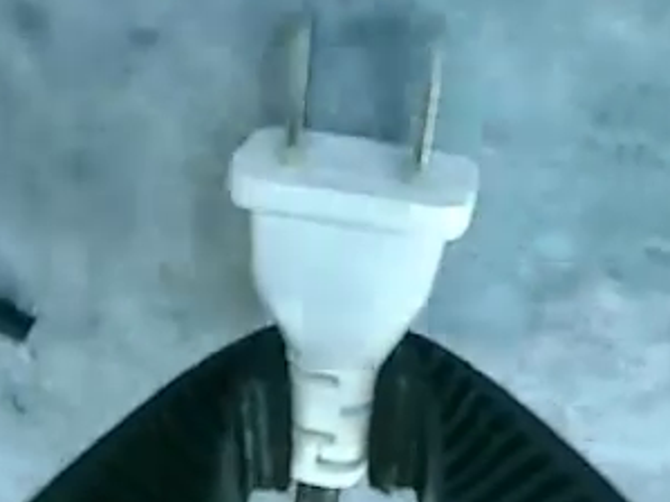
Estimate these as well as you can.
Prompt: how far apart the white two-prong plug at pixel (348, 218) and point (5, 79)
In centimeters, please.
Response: 4.5 centimeters.

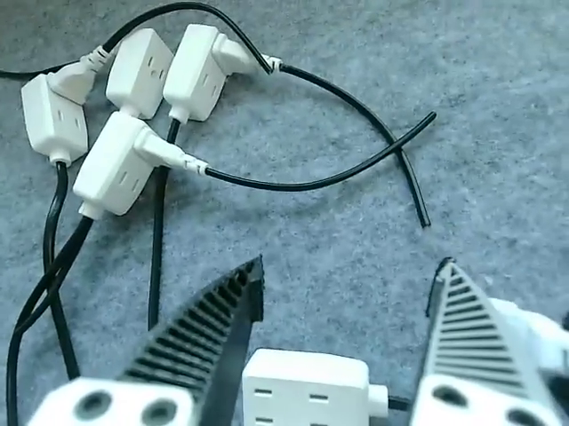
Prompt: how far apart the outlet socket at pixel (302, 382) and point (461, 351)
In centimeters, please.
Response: 8.0 centimeters.

